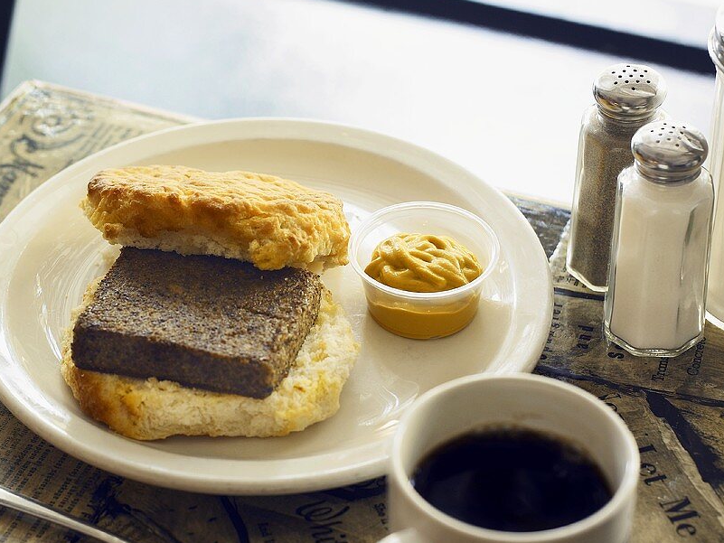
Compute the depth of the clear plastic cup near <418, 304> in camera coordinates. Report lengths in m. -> 0.632 meters
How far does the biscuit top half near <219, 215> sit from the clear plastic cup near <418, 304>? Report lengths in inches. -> 3.6 inches
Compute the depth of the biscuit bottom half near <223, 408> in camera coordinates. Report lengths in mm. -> 592 millimeters
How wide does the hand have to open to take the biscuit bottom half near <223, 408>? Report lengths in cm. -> 10.3 centimeters
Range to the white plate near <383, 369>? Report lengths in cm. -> 63.3 centimeters
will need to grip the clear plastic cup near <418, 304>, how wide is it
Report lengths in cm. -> 6.0 centimeters
